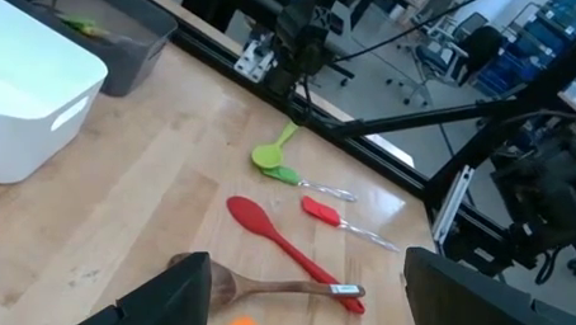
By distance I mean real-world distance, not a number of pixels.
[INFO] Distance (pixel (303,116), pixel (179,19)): 28.9 cm
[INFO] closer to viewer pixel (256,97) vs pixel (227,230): pixel (227,230)
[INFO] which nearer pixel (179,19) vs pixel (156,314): pixel (156,314)
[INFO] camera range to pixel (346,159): 74.4 cm
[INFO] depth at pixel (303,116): 74.0 cm
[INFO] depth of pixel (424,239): 68.4 cm
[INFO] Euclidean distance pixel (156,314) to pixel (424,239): 67.1 cm
